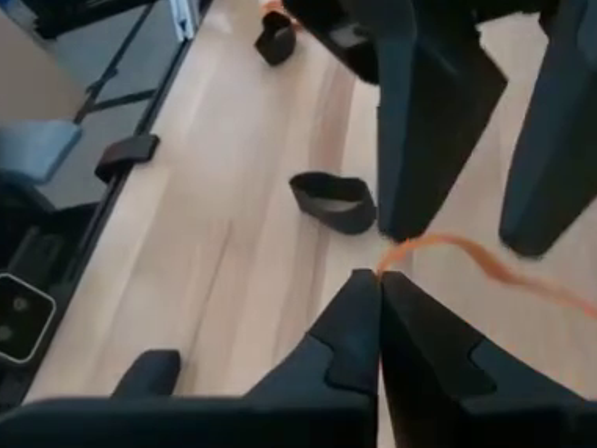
| the surface at column 251, row 372 distance to camera (centimeters) | 26 |
| the surface at column 483, row 282 camera range (centimeters) | 23 |
| far object the surface at column 383, row 246 vs the surface at column 546, row 293 | surface at column 383, row 246 |
| the surface at column 362, row 195 distance to camera (centimeters) | 27 |
| the surface at column 196, row 85 distance from lens (centimeters) | 45 |
| distance from camera to the surface at column 594, row 240 (centimeters) | 22 |
| straight-line distance the surface at column 251, row 372 to the surface at column 383, row 246 (centimeters) | 9 |
